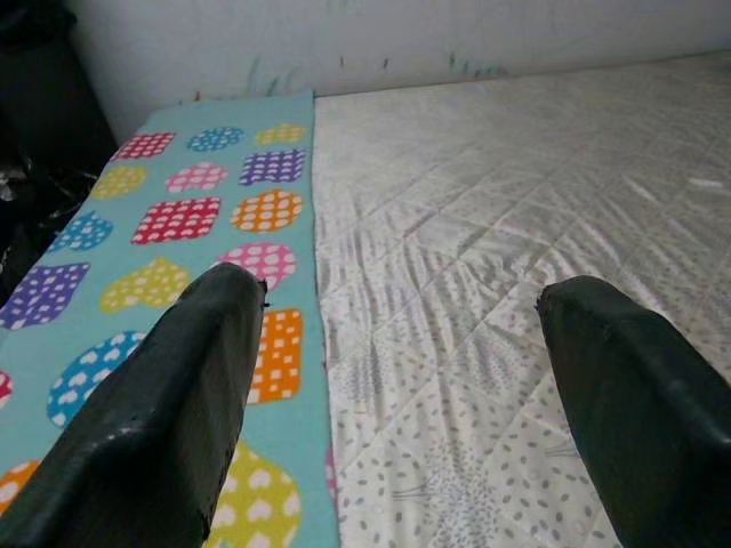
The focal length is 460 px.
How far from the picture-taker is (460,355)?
541mm

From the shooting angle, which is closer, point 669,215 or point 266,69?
point 669,215

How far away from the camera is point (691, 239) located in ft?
2.210

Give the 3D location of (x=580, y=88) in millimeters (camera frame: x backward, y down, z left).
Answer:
(-1192, -461, -543)

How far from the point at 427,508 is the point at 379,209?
19.92 inches

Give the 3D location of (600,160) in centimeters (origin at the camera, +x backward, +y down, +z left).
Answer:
(-87.9, -20.3, -43.7)

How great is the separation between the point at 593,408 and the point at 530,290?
559 millimetres

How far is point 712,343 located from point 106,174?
42.56 inches

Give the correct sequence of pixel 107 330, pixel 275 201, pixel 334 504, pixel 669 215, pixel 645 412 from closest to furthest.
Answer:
pixel 645 412 → pixel 334 504 → pixel 107 330 → pixel 669 215 → pixel 275 201

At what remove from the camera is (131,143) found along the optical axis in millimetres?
1092

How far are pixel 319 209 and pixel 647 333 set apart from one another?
2.521ft

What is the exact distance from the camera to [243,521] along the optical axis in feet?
1.343

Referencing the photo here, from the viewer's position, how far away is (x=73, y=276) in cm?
71.3

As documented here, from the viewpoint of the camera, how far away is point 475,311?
59.3cm

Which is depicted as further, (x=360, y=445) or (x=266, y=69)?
(x=266, y=69)

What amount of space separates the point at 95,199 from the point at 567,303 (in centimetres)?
99.9

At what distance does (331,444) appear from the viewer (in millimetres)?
465

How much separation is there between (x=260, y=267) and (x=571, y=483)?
0.484m

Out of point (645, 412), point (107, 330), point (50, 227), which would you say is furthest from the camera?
point (50, 227)

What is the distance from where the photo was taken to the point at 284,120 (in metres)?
1.138

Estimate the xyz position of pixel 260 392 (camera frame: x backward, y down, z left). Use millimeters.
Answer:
(-516, 139, 121)

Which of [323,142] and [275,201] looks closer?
[275,201]

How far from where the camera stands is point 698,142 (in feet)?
3.009
